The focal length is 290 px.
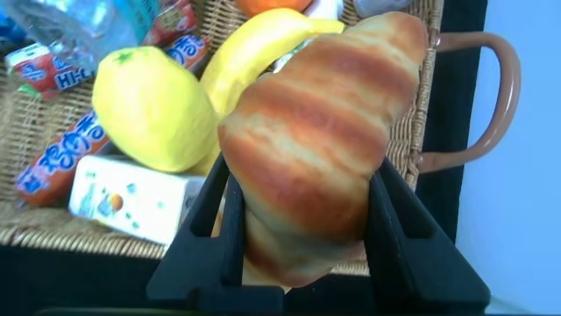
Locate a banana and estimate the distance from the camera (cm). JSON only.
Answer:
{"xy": [254, 44], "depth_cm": 21.3}

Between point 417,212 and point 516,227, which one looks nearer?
point 417,212

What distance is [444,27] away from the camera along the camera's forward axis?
34.4 centimetres

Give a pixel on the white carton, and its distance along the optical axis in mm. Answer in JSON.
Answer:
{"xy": [131, 197], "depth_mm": 176}

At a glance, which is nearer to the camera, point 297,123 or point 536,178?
point 297,123

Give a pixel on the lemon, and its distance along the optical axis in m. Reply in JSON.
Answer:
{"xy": [152, 111], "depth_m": 0.146}

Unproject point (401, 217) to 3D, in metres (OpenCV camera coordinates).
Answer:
(0.037, 0.017, 0.085)

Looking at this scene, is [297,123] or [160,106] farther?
[160,106]

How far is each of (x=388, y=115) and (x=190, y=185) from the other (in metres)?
0.125

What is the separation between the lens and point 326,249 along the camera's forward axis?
0.095 metres

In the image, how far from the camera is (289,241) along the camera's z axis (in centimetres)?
9.3

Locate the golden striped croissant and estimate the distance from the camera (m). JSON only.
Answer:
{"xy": [316, 150], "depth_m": 0.087}

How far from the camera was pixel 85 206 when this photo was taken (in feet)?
0.592

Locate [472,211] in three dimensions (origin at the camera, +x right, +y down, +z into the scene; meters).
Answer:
(0.228, 0.059, 0.331)

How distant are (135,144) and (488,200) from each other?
1.185ft

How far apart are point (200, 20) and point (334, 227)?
228mm

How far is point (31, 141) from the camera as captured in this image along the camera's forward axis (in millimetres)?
211

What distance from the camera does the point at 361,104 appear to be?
0.093 m

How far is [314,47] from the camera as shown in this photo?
100mm

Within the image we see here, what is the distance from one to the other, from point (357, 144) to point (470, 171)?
0.326m

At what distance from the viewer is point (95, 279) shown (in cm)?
22.6
